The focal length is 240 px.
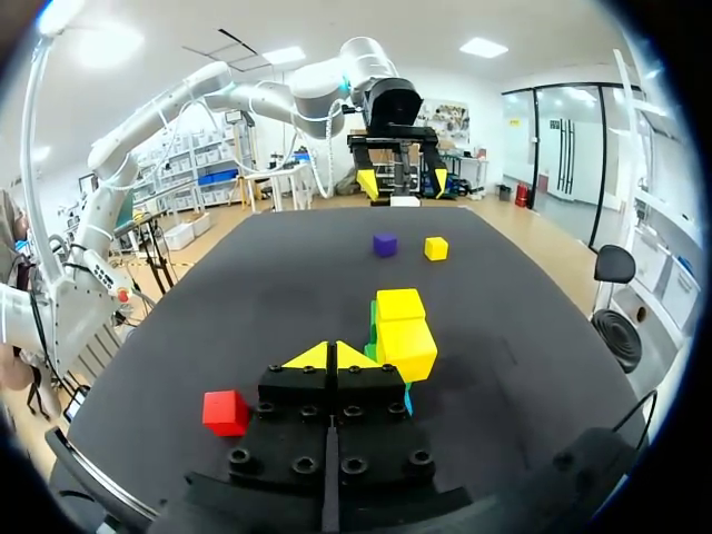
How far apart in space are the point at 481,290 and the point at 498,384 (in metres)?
0.16

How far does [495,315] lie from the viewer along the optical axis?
9.62 inches

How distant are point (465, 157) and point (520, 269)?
4155 millimetres

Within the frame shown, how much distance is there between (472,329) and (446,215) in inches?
16.64

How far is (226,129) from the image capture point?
3.46 metres

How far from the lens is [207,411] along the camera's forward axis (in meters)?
0.13

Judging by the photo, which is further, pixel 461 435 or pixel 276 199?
pixel 276 199

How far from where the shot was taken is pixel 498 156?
11.889 ft

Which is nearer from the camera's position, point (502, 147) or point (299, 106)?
point (299, 106)

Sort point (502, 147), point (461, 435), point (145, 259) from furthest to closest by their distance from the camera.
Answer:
point (502, 147) → point (145, 259) → point (461, 435)

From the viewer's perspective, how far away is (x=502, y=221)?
101.35 inches

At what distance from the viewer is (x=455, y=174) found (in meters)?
3.67

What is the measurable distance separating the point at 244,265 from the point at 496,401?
424 mm

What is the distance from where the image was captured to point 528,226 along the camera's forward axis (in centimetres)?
241.8

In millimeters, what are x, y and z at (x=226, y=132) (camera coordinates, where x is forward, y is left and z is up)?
(3488, 2105, 2325)

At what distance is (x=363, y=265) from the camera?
380 millimetres

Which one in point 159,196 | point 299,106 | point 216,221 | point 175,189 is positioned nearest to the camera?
point 299,106

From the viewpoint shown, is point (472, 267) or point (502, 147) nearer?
point (472, 267)

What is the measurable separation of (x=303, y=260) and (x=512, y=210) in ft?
12.81

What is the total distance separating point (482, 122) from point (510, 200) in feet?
5.27

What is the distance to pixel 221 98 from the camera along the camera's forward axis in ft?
1.57

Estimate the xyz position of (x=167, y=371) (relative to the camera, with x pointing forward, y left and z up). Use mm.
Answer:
(190, 197, -127)

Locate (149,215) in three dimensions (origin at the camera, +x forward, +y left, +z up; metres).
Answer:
(1.020, 1.120, 0.260)
